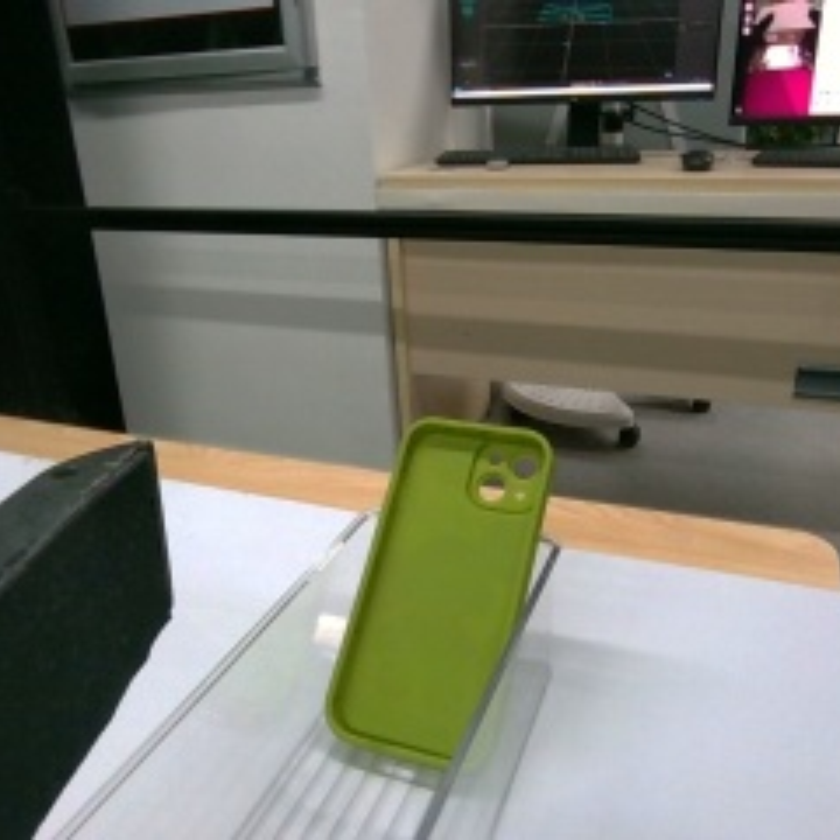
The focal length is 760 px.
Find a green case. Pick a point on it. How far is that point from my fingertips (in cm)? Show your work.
Where the fingertips would meet: at (517, 463), depth ≈ 11.2 cm
Green case: at (446, 582), depth ≈ 34.7 cm
Forward = object depth - fingertip depth = 34.7 - 11.2 = 23.5 cm
Right of the fingertips ≈ -1.4 cm
Down from the fingertips ≈ 6.8 cm
Distance = √(forward² + right² + down²) = √(23.5² + (-1.4)² + 6.8²) = 24.5 cm
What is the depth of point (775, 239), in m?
1.017
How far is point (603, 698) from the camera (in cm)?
35.2
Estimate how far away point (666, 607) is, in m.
0.411
